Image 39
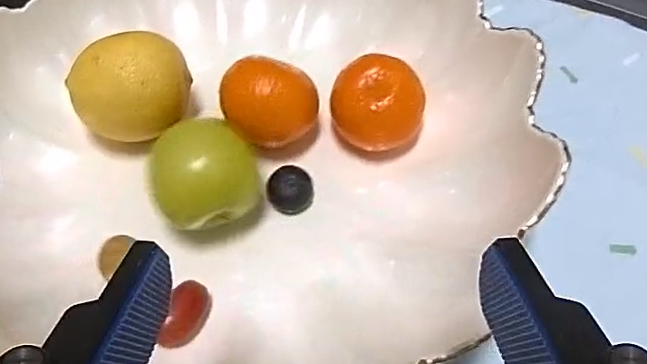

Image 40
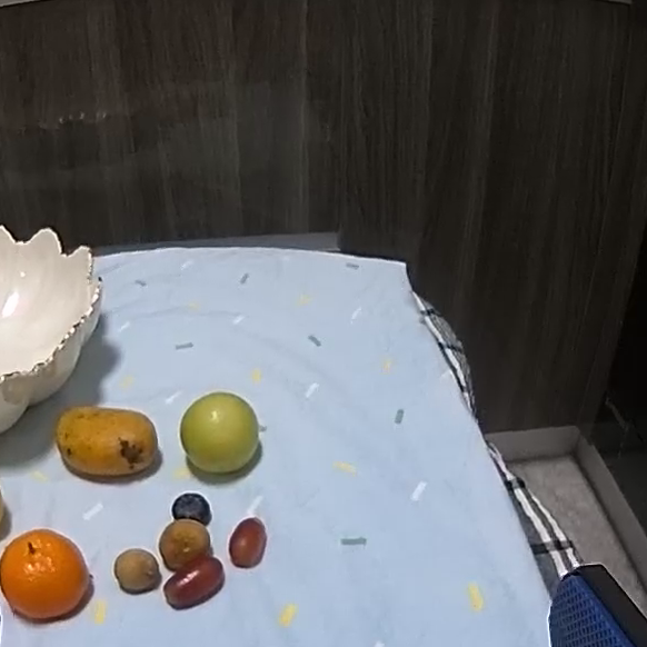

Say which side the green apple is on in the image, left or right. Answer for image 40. left
